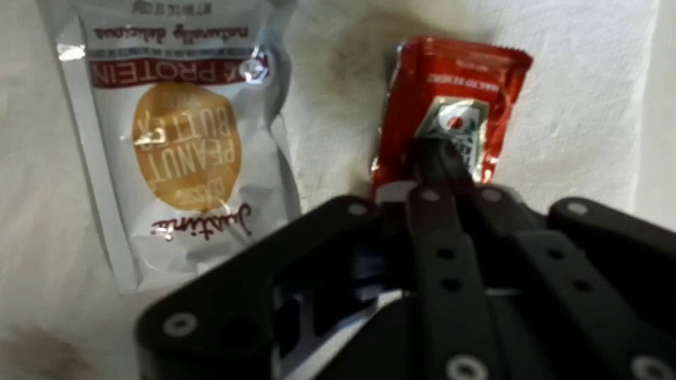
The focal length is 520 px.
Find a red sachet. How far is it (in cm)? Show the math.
Location: (458, 78)
Edge pixels: (386, 106), (505, 132)
Size in the image = sqrt((505 - 386)^2 + (132 - 106)^2) = 122 px
Physical size ≈ 3.7 cm
Depth = focal length * physical size / size in the image = 520 * 3.7 / 122 = 15.8 cm
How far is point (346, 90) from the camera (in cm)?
16.1
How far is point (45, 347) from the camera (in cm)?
18.7
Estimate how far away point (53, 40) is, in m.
0.153
